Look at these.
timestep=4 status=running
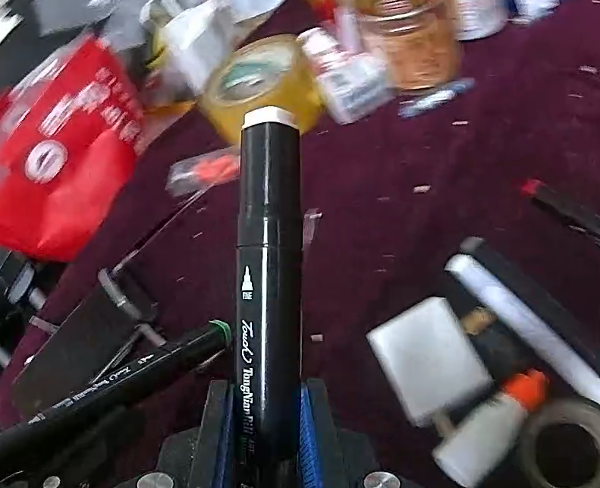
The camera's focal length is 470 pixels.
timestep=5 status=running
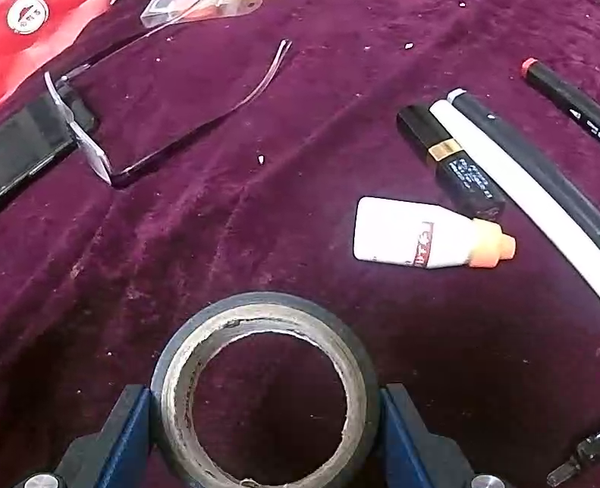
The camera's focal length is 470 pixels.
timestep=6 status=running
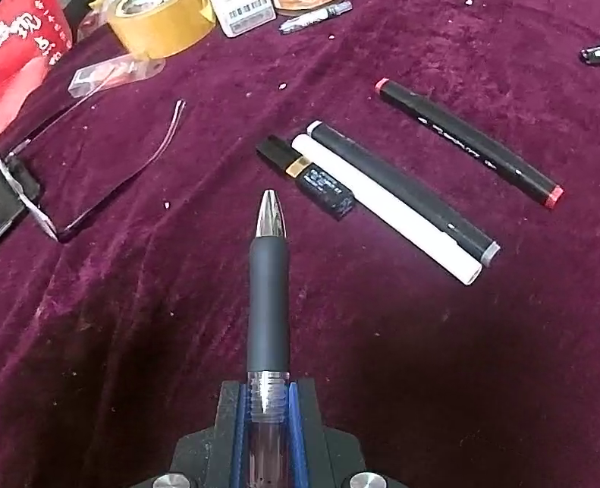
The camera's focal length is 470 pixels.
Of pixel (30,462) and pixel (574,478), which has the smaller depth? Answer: Pixel (574,478) is in front.
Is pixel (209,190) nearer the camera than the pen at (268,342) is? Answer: No.
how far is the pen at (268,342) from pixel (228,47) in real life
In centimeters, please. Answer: Roughly 34.4cm in a straight line.
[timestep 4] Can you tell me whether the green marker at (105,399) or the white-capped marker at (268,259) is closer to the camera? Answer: The white-capped marker is nearer the lens.
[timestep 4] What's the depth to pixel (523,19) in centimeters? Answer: It's 36.8cm away.
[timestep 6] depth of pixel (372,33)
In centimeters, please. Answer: It's roughly 35.6cm from the lens.
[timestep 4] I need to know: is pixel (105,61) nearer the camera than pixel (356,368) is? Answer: No.
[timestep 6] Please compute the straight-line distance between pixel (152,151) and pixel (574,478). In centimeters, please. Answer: I get 35.2cm.
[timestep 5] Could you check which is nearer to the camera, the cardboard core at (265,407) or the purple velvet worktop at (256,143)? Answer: The cardboard core, by the look of it.
